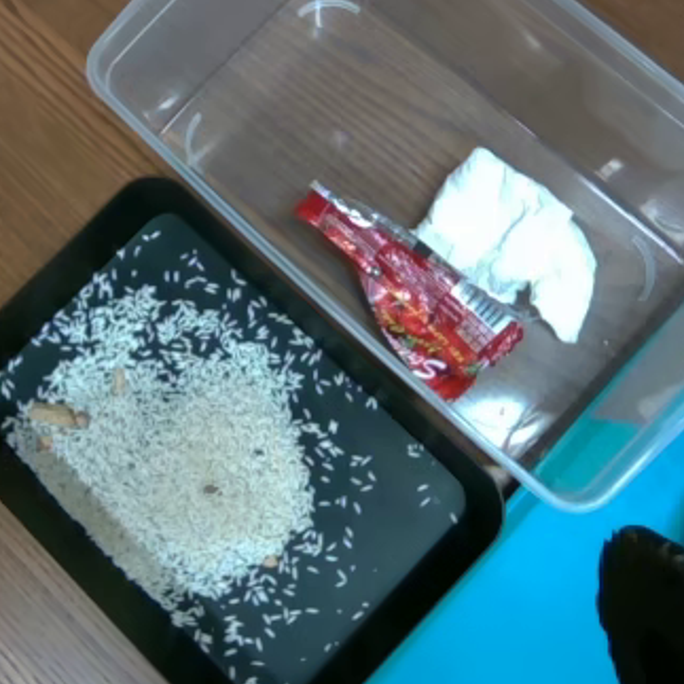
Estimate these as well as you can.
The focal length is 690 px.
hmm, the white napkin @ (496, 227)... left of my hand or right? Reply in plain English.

Compared with the jaws, the white napkin @ (496, 227) is off to the right.

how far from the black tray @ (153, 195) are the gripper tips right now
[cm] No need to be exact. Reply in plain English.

The black tray @ (153, 195) sits 34 centimeters from the gripper's fingertips.

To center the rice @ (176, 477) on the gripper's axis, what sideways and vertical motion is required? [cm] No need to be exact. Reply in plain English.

To line the gripper up with the rice @ (176, 477) in its own frame, it should move 6 centimeters to the left and 19 centimeters down.

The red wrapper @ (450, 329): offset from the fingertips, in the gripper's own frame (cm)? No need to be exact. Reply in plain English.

In the gripper frame, the offset from the fingertips to the red wrapper @ (450, 329) is 9 centimeters to the right, 10 centimeters down and 25 centimeters forward.

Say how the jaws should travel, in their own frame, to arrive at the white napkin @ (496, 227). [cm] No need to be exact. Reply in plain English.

Measured from the fingertips in the end effector's frame, the white napkin @ (496, 227) lies 12 centimeters to the right, 5 centimeters down and 28 centimeters forward.

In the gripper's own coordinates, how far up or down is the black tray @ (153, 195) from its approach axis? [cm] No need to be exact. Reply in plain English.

The TCP, moving up or down in the gripper's frame to center on the black tray @ (153, 195), needs to go 5 centimeters down.

